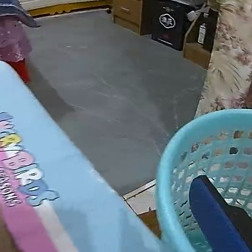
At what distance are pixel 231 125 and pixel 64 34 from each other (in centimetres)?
185.2

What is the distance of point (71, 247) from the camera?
0.596ft

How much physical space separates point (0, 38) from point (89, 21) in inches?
56.47

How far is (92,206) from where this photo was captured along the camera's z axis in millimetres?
215

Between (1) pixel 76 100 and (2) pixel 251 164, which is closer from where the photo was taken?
(2) pixel 251 164

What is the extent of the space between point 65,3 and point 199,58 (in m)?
1.502

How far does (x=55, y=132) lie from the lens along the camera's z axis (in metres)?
0.283

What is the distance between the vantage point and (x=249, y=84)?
0.695m

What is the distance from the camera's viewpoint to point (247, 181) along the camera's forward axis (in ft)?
1.161

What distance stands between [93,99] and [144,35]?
997 millimetres

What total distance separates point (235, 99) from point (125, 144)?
46.2cm

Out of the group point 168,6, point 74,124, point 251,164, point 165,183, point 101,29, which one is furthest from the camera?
point 101,29

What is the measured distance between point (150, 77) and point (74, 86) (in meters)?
0.425

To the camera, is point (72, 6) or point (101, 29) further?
point (72, 6)

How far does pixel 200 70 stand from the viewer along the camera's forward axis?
1.581 metres

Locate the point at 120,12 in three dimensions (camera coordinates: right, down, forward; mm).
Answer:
(-23, -942, 2095)

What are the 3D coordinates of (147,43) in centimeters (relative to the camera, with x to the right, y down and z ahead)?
(16.4, -58.1, 185.4)

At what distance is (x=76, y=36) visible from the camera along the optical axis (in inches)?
74.62

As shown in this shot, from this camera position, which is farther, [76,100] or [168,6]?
[168,6]

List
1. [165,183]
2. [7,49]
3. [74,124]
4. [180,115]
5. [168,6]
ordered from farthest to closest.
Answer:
[168,6] > [180,115] > [74,124] > [7,49] > [165,183]

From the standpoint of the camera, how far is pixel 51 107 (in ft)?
3.803

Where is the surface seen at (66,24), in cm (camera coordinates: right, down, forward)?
(-49.3, -87.3, 213.3)

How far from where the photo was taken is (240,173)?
0.348 metres
